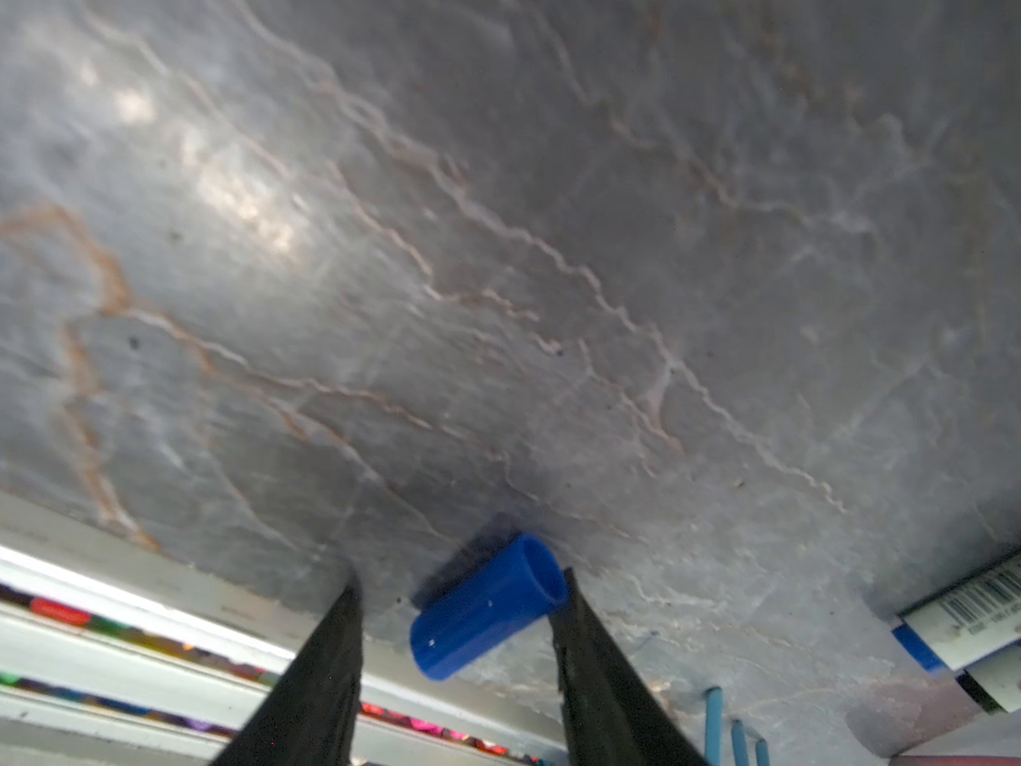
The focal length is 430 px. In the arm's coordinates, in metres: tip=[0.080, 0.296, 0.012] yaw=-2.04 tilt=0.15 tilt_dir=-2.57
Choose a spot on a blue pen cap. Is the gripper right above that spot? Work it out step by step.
Blue pen cap: pixel (487, 607)
Going straight down, the gripper lands at: (455, 614)
Gap right in the image ≈ 0.006 m
Gap up in the image ≈ 0.009 m
Image right, in the arm's axes = (cos(yaw), sin(yaw)) = (cos(-2.04), sin(-2.04)) = (-0.452, -0.892)
Image up, in the arm's axes = (-sin(yaw), cos(yaw)) = (0.892, -0.452)
Move = gap right * image right + gap up * image up = 0.006 * (-0.452, -0.892) + 0.009 * (0.892, -0.452) = (0.005, -0.009) m
Target = tip + move = (0.080, 0.296) + (0.005, -0.009) = (0.085, 0.287) m
Length of the move = sqrt(0.005^2 + (-0.009)^2) = 0.010 m
Lined up (within 0.02 m)? 0.010 < 0.02, so yes
